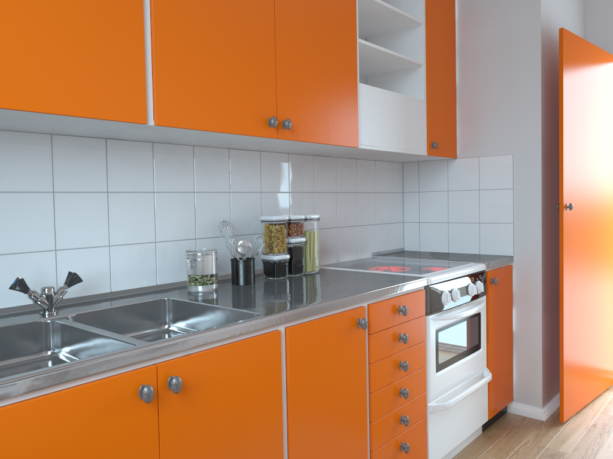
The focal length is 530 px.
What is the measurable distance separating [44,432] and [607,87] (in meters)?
3.37

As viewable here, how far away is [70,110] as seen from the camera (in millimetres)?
1365

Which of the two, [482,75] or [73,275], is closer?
[73,275]

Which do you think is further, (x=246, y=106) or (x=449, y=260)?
(x=449, y=260)

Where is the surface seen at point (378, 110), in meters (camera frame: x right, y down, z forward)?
(0.41, -0.53, 2.46)

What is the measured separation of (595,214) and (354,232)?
4.58 feet

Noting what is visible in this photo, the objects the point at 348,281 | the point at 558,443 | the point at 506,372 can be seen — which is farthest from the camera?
the point at 506,372

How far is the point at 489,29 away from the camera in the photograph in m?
2.91

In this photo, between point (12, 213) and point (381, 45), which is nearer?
point (12, 213)

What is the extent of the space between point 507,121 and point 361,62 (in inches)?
34.6

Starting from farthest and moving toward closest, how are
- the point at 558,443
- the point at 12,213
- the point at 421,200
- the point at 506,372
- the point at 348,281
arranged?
1. the point at 421,200
2. the point at 506,372
3. the point at 558,443
4. the point at 348,281
5. the point at 12,213

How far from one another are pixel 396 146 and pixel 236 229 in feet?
2.97

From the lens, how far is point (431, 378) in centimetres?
219

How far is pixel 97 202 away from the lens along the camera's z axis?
180 centimetres

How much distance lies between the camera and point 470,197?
9.91 feet

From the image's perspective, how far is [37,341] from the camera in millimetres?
1492

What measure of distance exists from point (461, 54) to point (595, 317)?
1.69 metres

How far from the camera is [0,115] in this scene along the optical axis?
1.33 m

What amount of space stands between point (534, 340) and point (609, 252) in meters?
0.86

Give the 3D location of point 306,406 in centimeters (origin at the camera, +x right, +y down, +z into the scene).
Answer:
(5, 55, 159)

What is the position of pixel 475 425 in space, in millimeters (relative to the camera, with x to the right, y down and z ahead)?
(876, 959, 2519)

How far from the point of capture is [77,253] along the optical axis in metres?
1.75

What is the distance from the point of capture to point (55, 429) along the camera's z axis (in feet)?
3.38
